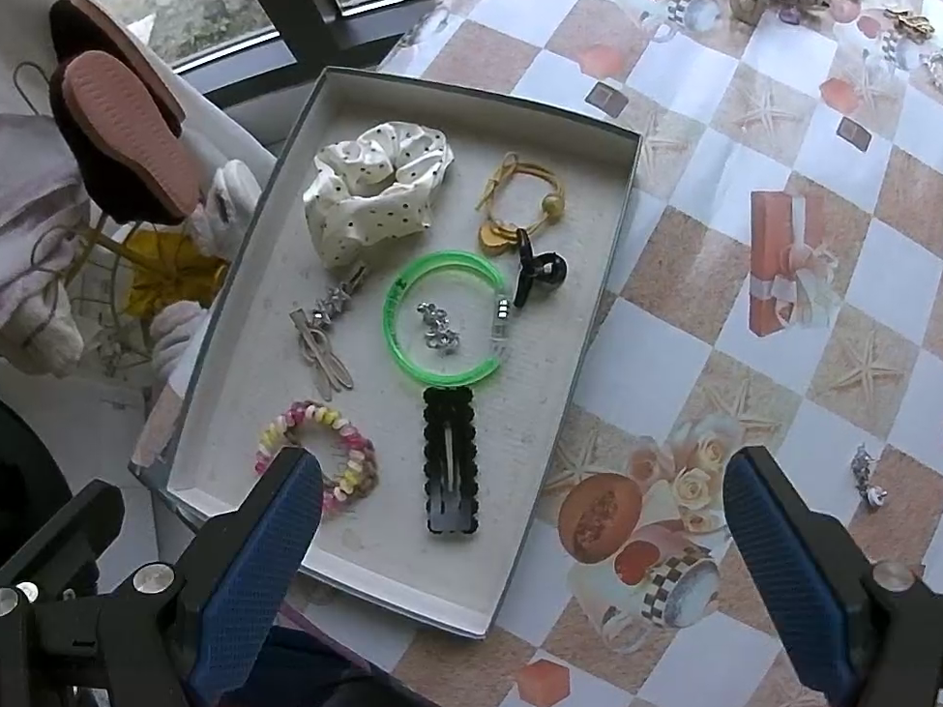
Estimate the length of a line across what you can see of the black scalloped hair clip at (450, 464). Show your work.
Real span: about 8.0 cm
Opposite edges: (448, 389), (452, 533)
Apparent span = sqrt((452 - 448)^2 + (533 - 389)^2) = 144 px
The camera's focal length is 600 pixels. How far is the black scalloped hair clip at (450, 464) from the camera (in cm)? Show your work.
Distance = focal length * real span / apparent span = 600 * 8.0 / 144 = 33.3 cm
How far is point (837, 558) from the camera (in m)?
0.079
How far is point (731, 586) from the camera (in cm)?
29.3
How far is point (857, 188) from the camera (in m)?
0.348
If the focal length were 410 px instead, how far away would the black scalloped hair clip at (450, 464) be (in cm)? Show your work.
Distance = focal length * real span / apparent span = 410 * 8.0 / 144 = 22.8 cm
